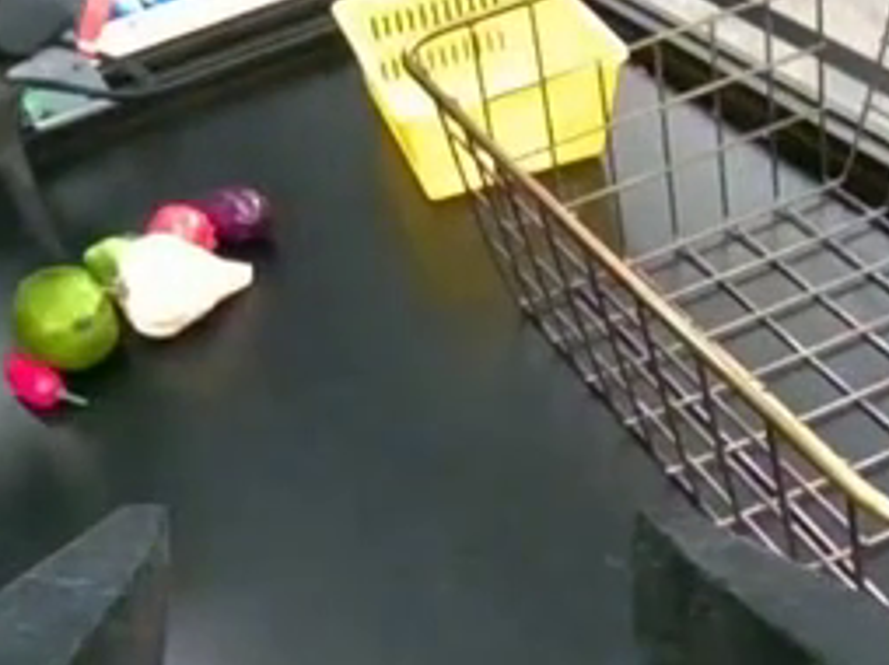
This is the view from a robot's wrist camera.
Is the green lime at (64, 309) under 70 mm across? yes
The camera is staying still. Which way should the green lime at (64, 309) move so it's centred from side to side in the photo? right
